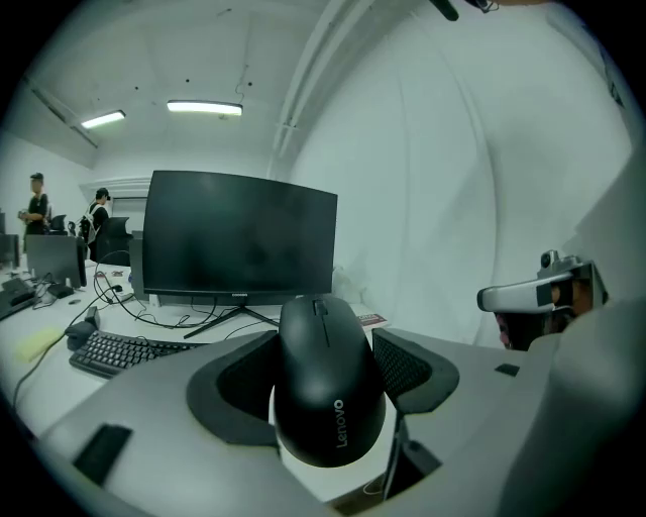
Relative to the camera, point (202, 157) sits at a depth of 2022 mm.
A straight line from point (453, 329) to point (278, 239) would be 585 mm long.
The camera's distance to point (375, 158) comes out to 694 mm.
From the viewpoint of this photo, point (411, 166) is 504 mm away.
Of point (453, 329) and point (261, 355), nearest the camera position is point (261, 355).
